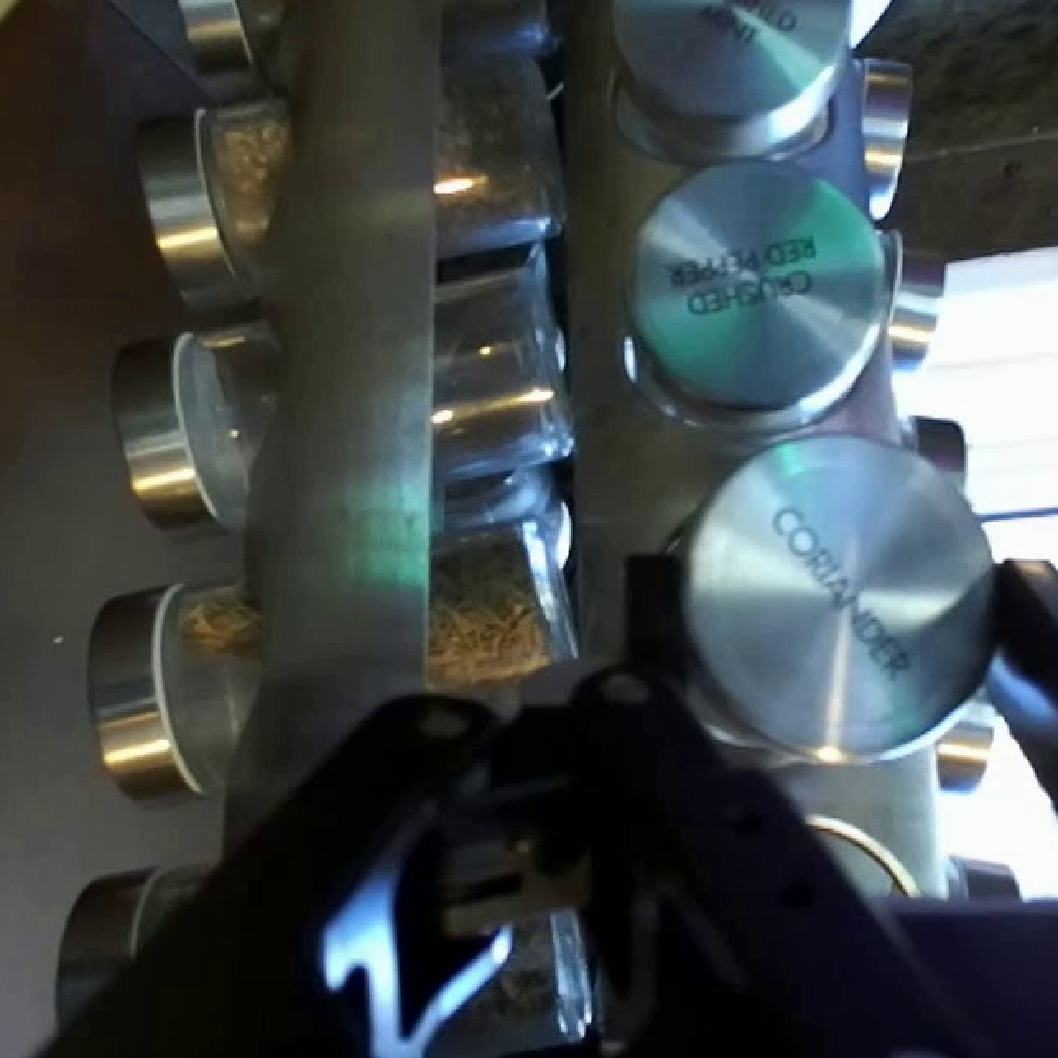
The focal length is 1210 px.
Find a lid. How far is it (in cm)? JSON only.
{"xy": [835, 543], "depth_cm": 15.3}
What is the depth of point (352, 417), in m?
0.171
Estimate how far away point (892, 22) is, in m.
0.411
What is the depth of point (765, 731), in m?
0.146
